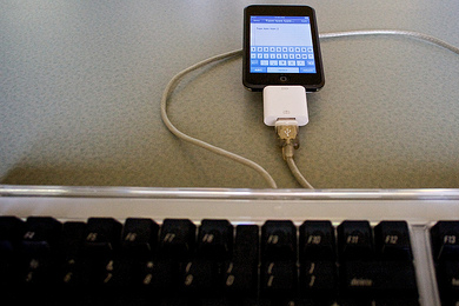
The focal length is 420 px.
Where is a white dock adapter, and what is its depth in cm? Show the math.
Position in the image: (285, 104)
Edge pixels: (264, 101), (307, 107)
Size in pixels = √((307 − 264)² + (107 − 101)²) = 43 px
Real size ≈ 3.2 cm
Depth = focal length × real size / size in pixels = 420 × 3.2 / 43 = 31.3 cm
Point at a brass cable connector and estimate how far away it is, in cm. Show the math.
Position in the image: (287, 137)
Edge pixels: (285, 119), (290, 157)
Size in pixels = √((290 − 285)² + (157 − 119)²) = 38 px
Real size ≈ 2.7 cm
Depth = focal length × real size / size in pixels = 420 × 2.7 / 38 = 29.8 cm
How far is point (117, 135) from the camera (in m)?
0.303
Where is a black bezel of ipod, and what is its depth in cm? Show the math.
Position in the image: (279, 77)
Edge pixels: (267, 6), (292, 84)
Size in pixels = √((292 − 267)² + (84 − 6)²) = 82 px
Real size ≈ 6.1 cm
Depth = focal length × real size / size in pixels = 420 × 6.1 / 82 = 31.2 cm
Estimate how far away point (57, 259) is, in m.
0.219
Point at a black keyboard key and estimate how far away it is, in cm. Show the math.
Position in the image: (379, 278)
Edge pixels: (341, 277), (416, 279)
Size in pixels = √((416 − 341)² + (279 − 277)²) = 75 px
Real size ≈ 3.8 cm
Depth = focal length × real size / size in pixels = 420 × 3.8 / 75 = 21.3 cm
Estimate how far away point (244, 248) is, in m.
0.219
